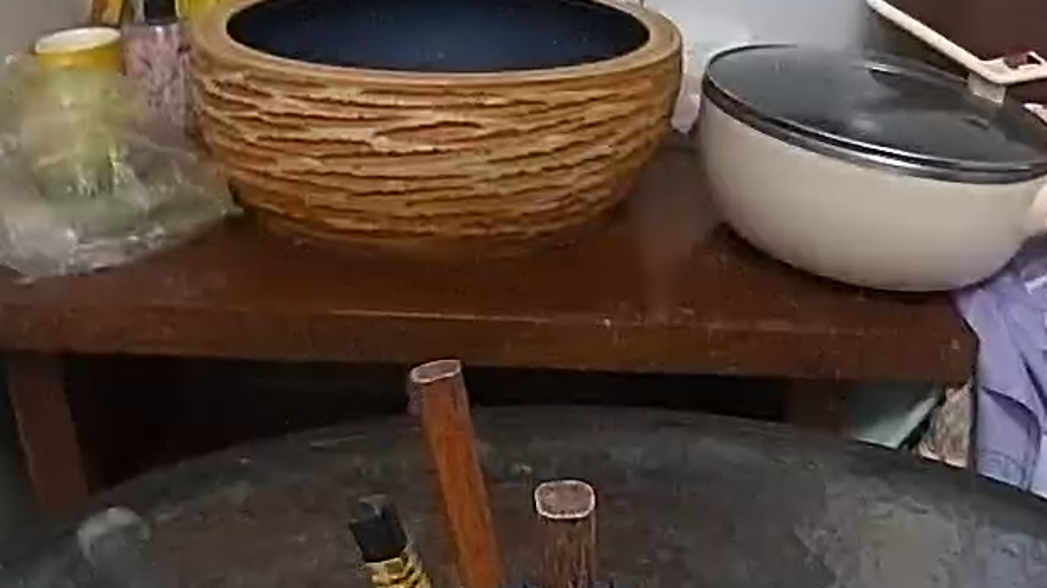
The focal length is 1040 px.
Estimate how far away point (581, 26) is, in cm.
89.1
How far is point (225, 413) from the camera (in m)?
0.922
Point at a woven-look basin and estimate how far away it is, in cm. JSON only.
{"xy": [364, 108], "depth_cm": 63.4}
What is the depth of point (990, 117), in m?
0.745
